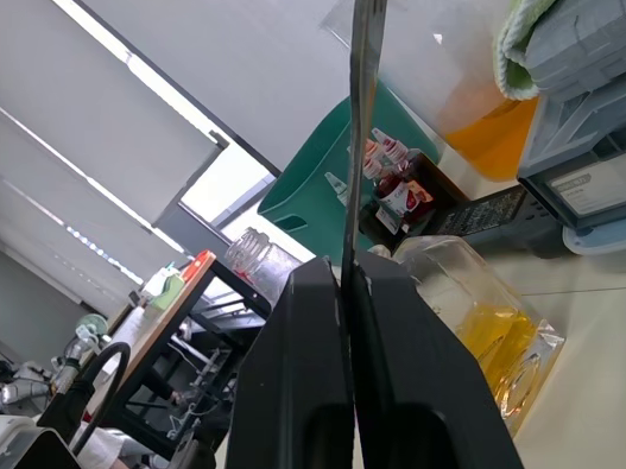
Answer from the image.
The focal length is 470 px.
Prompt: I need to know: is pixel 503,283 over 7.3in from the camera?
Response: Yep

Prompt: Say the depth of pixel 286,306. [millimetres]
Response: 74mm

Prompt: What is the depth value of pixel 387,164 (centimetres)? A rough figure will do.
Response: 56cm

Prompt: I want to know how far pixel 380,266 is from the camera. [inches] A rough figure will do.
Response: 3in

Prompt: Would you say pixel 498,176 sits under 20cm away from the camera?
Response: Nope

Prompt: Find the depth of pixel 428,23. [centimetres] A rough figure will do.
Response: 43cm

